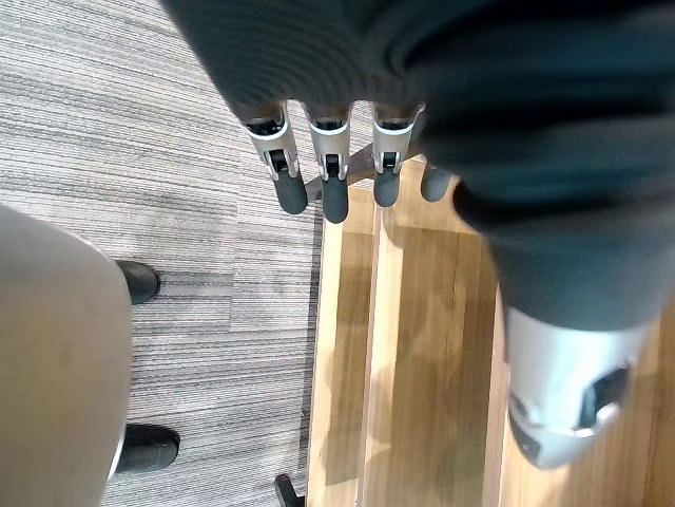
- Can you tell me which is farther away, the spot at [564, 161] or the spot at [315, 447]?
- the spot at [315, 447]
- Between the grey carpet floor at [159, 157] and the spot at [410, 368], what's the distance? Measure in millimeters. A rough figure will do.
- 474 millimetres
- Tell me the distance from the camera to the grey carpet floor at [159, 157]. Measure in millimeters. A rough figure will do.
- 494 millimetres
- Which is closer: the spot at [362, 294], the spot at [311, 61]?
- the spot at [311, 61]
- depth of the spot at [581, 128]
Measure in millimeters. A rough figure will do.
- 44 millimetres
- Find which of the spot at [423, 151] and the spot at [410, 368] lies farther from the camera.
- the spot at [410, 368]
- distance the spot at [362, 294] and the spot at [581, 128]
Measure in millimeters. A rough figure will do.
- 472 millimetres
